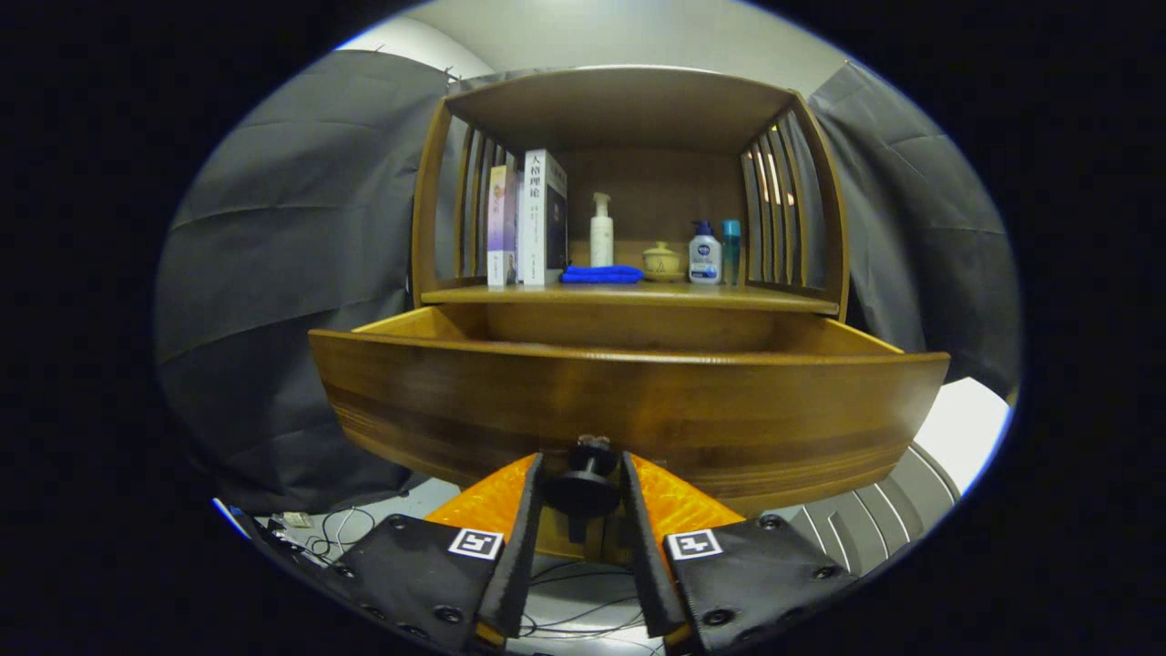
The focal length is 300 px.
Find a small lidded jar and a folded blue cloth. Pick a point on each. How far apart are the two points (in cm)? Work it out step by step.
Small lidded jar: pixel (662, 261), depth ≈ 51.4 cm
Folded blue cloth: pixel (601, 273), depth ≈ 49.4 cm
Offset across the image ≈ 11.7 cm
Depth offset = 51.4 - 49.4 = 2.0 cm
Total distance = √(offset across the image² + depth offset²) = √(11.7² + 2.0²) = 11.9 cm
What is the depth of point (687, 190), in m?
0.570
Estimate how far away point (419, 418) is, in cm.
18.1
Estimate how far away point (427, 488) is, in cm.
85.7
